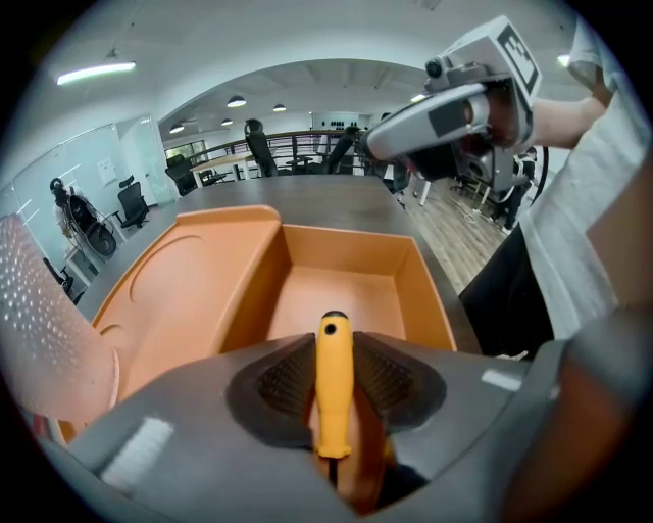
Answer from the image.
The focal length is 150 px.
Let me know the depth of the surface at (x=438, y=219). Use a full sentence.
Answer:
The surface at (x=438, y=219) lies at roughly 1903 mm from the camera.
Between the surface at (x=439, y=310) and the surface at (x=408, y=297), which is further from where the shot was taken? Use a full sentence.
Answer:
Of the surface at (x=408, y=297) and the surface at (x=439, y=310), the one with the larger depth is the surface at (x=408, y=297).
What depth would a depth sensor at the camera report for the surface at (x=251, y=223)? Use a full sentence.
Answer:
The distance from the camera to the surface at (x=251, y=223) is 130 mm.
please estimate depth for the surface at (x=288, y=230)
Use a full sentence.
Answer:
The estimated depth of the surface at (x=288, y=230) from the camera is 142 mm.
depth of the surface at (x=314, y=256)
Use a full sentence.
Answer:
The picture puts the surface at (x=314, y=256) at a depth of 164 mm.
